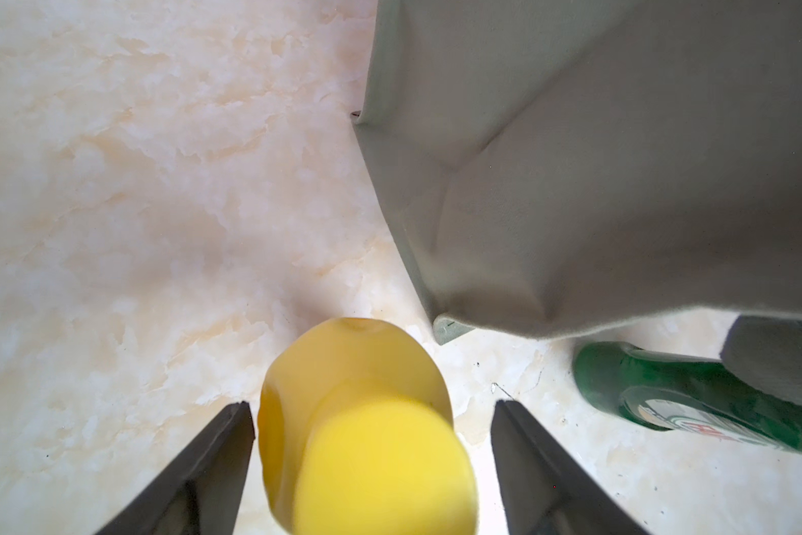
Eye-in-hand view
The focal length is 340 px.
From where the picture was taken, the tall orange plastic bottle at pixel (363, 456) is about 2 inches away.
